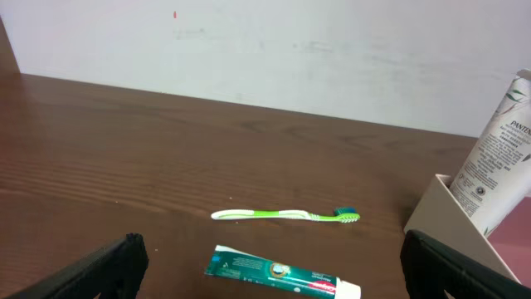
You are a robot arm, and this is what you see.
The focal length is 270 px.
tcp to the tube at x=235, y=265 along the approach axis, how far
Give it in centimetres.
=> Still 11.4 centimetres.
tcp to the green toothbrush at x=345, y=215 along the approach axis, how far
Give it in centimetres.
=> Still 20.6 centimetres.
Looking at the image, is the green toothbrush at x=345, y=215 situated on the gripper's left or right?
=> Confirmed: right.
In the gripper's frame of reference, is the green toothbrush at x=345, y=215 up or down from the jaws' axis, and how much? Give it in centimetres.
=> Move 15.7 centimetres down.
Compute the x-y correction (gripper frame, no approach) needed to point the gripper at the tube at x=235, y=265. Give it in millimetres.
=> You'd move 31 millimetres left and 142 millimetres down.
